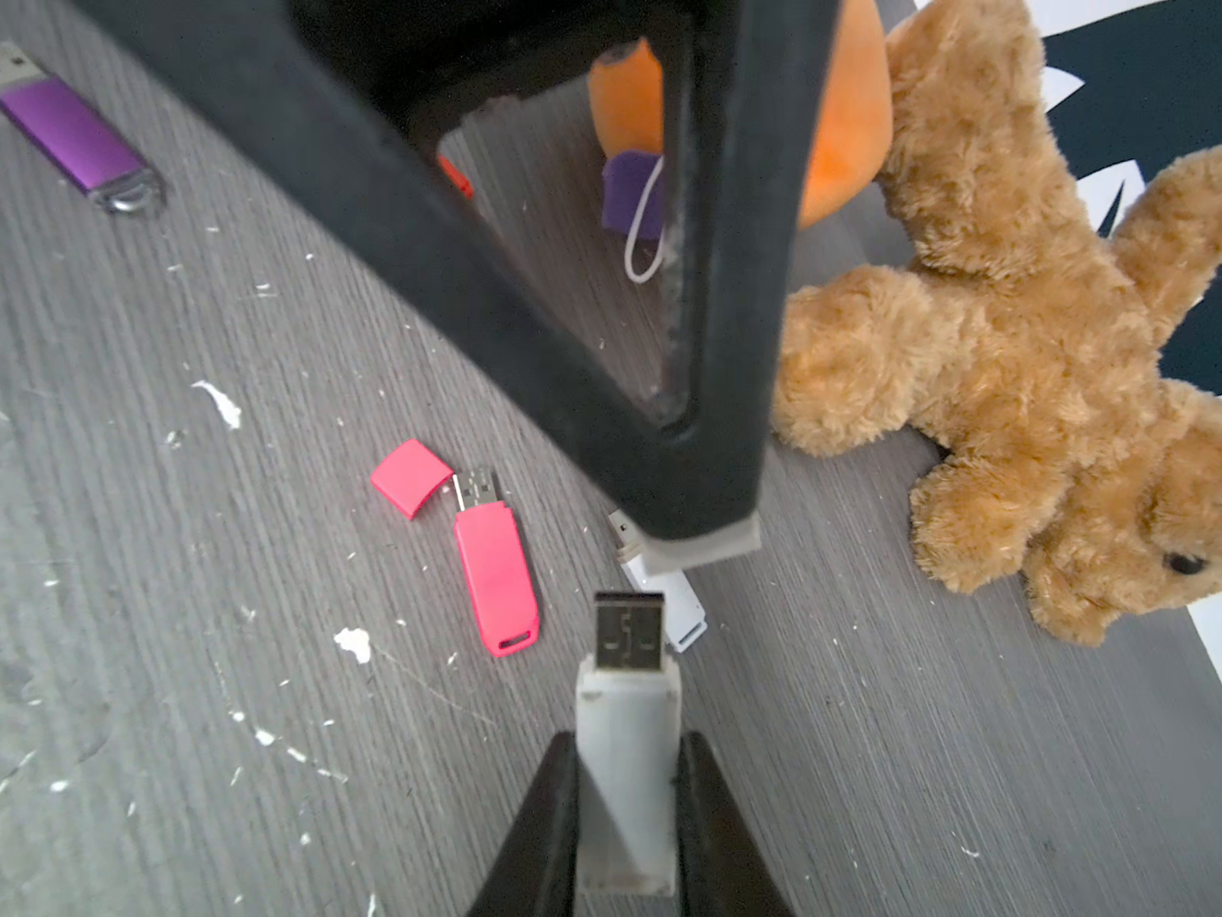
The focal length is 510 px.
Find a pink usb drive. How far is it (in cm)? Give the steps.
Position in the image: (496, 571)
Edge pixels: (464, 568), (523, 554)
Apparent size = √((523 − 464)² + (568 − 554)²) = 61 px
Real size ≈ 1.8 cm
Depth = focal length × real size ÷ apparent size = 510 × 1.8 ÷ 61 = 15.0 cm
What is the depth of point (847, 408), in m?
0.175
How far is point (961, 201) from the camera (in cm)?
21.7
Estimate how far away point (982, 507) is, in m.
0.241
